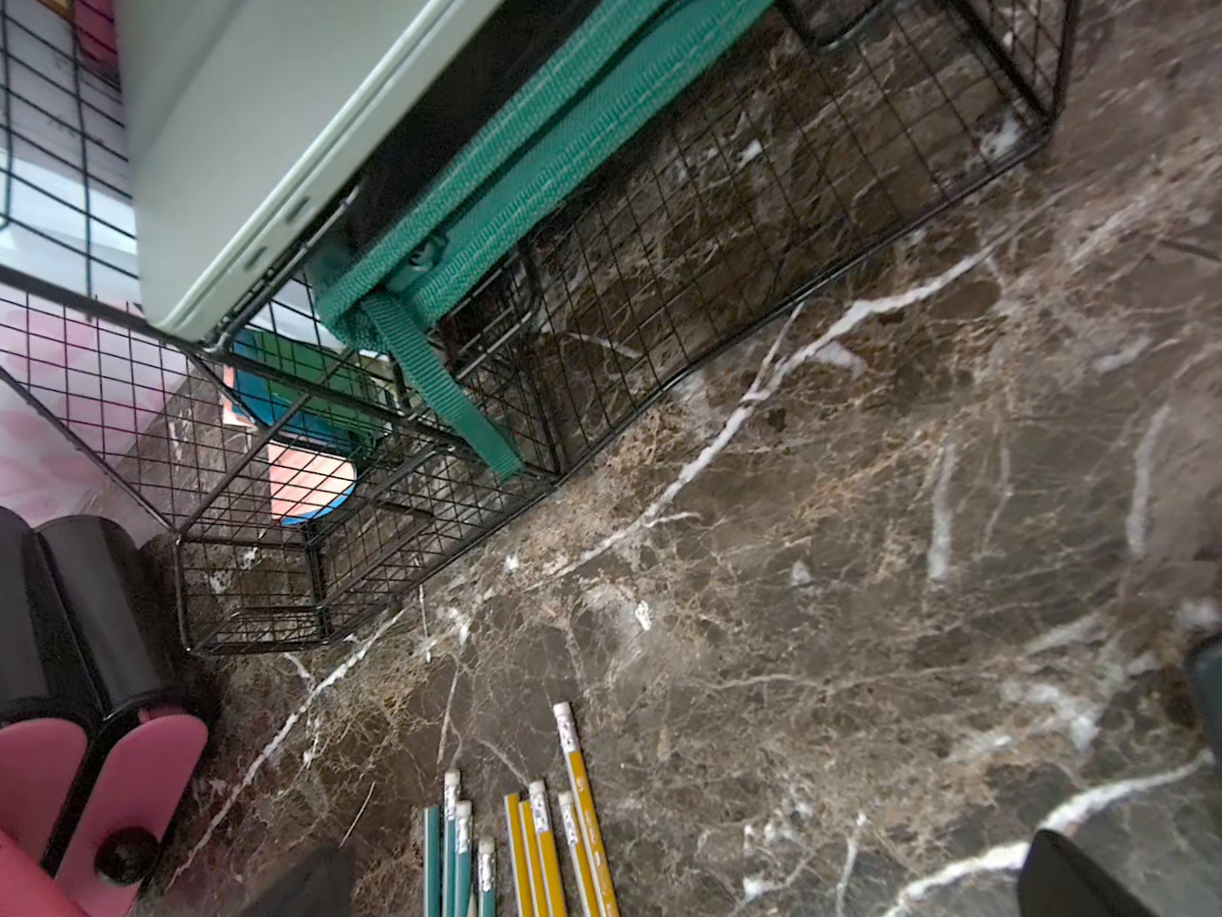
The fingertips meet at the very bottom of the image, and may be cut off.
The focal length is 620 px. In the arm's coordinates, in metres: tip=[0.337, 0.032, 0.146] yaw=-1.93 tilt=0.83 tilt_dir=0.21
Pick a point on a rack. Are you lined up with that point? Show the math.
Rack: at (890, 88)
Going straight down, the gripper lands at: (874, 768)
Offset right in the picture ≈ 0.024 m
Offset up in the picture ≈ 0.229 m
Picture right, in the arm's axes = (cos(yaw), sin(yaw)) = (cos(-1.93), sin(-1.93)) = (-0.352, -0.936)
Picture up, in the arm's axes = (-sin(yaw), cos(yaw)) = (0.936, -0.352)
Move = offset right × picture right + offset up × picture up = 0.024 × (-0.352, -0.936) + 0.229 × (0.936, -0.352) = (0.206, -0.103) m
Goal = tip + move = (0.337, 0.032) + (0.206, -0.103) = (0.543, -0.071) m
Distance to move = √(0.206² + (-0.103)²) = 0.230 m
Lined up (within 0.02 m)? 0.230 ≥ 0.02, so no
